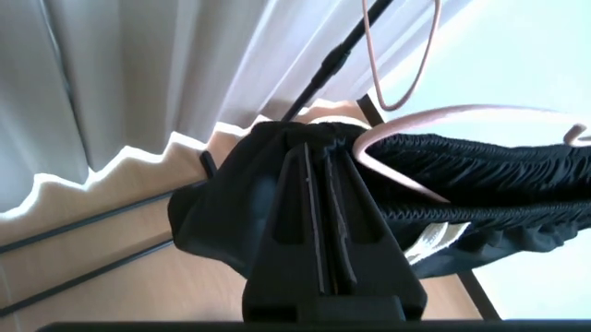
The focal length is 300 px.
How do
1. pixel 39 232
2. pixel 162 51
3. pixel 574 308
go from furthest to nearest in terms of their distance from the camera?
1. pixel 574 308
2. pixel 39 232
3. pixel 162 51

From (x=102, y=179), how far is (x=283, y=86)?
2.330ft

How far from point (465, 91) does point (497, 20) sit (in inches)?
11.23

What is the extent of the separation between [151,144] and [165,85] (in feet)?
1.097

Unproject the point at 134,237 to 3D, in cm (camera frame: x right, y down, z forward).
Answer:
(-52.8, 23.4, 99.4)

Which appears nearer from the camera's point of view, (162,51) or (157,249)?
(162,51)

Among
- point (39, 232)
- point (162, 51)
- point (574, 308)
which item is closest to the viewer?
point (162, 51)

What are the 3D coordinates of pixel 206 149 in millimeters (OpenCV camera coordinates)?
(-355, -71, 1227)

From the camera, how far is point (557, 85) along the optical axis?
1077 millimetres

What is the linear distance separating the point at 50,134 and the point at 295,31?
679mm

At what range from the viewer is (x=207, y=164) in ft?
3.937

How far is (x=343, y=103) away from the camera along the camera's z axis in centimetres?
167.7

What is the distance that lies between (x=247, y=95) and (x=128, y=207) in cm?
55.6

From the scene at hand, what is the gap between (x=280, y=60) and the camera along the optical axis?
0.926 m

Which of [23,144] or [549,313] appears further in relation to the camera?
[549,313]

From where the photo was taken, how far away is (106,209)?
0.989 meters

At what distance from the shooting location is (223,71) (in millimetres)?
843

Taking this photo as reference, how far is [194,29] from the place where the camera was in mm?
678

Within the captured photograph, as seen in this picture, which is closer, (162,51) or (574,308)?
(162,51)

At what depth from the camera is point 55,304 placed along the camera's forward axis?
2.756 feet

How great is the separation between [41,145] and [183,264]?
54.4 centimetres

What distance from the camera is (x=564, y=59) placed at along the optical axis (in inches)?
41.11

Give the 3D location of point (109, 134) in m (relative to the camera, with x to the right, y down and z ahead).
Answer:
(-0.535, -0.097, 0.869)
